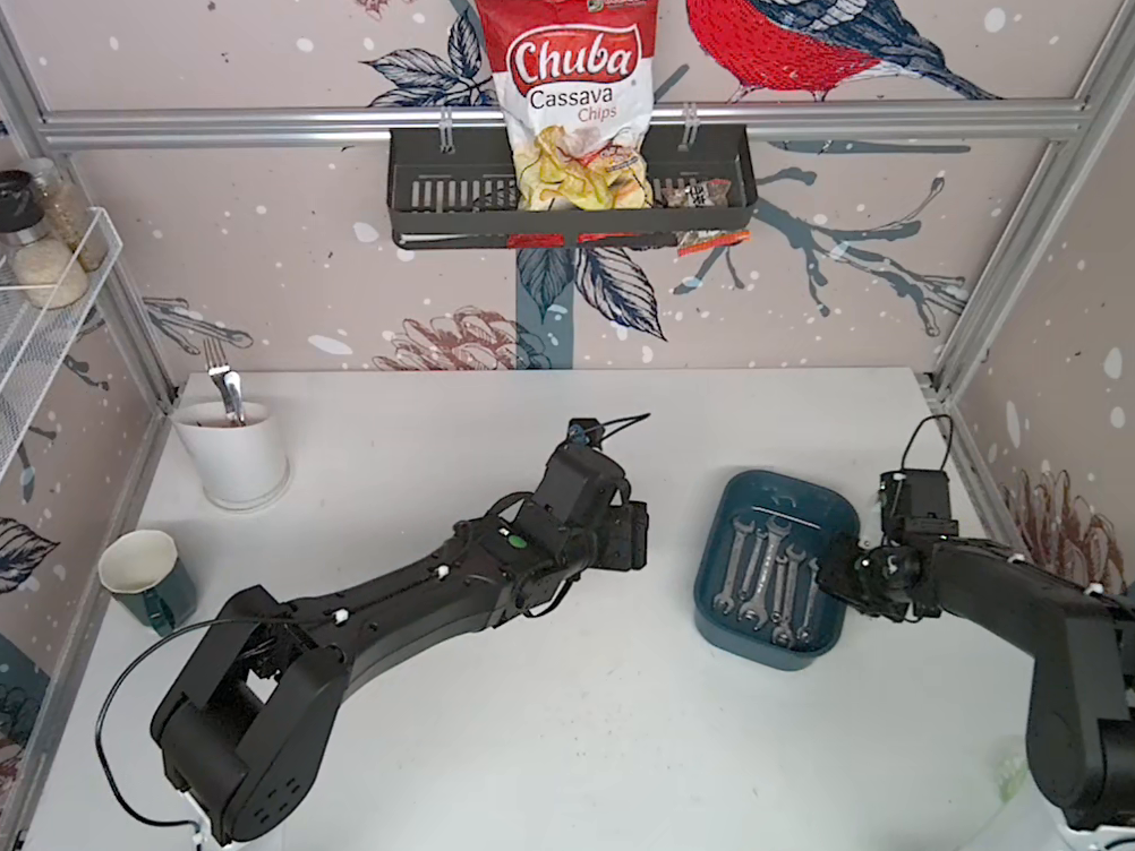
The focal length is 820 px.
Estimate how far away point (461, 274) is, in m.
1.16
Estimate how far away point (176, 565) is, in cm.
91.5
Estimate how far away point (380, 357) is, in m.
1.25
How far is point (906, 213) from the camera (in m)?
1.10
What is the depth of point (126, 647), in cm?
96.3
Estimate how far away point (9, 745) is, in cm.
91.8
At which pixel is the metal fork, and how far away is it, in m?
(214, 360), 1.083 m
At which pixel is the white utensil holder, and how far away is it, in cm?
(241, 461), 102.4 cm
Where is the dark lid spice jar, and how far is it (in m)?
(11, 211), 0.793 m
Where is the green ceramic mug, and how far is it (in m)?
(142, 566), 0.935 m
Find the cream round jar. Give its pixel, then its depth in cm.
(40, 263), 84.9 cm
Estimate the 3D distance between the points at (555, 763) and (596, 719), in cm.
6.5
